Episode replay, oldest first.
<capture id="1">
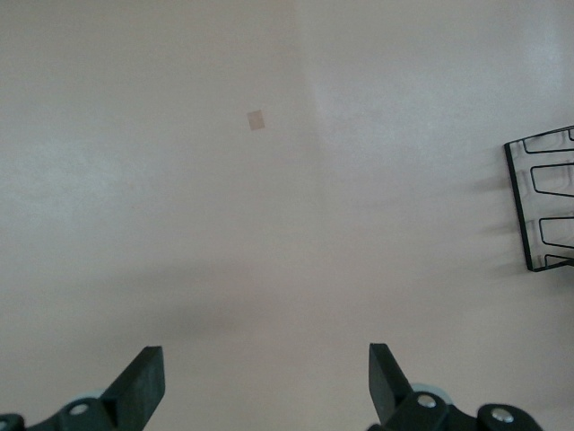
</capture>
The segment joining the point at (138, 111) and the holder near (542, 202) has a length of 27.3 inches.
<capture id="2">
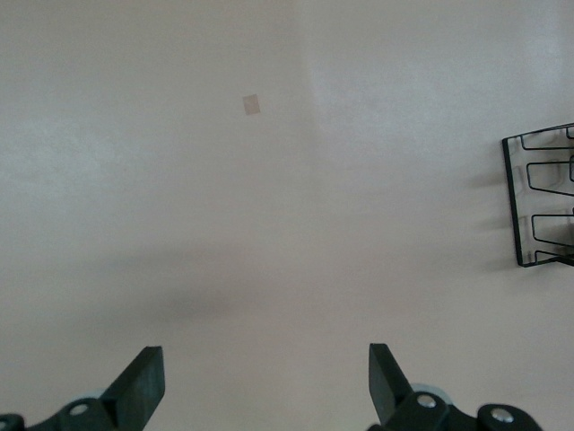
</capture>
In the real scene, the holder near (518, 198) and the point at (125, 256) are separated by 26.6 inches, point to point.
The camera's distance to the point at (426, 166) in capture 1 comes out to 22.8 inches.
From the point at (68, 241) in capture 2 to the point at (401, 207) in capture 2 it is 22.3 inches.
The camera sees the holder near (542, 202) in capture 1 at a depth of 23.0 inches.
